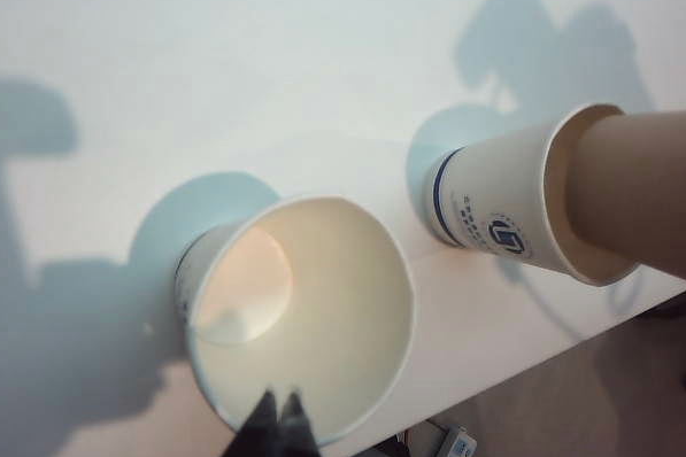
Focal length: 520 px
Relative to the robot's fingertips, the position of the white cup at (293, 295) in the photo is higher.
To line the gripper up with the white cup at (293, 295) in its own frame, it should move 0.9 cm left and 7.5 cm down.
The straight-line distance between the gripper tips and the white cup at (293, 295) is 14.8 cm.
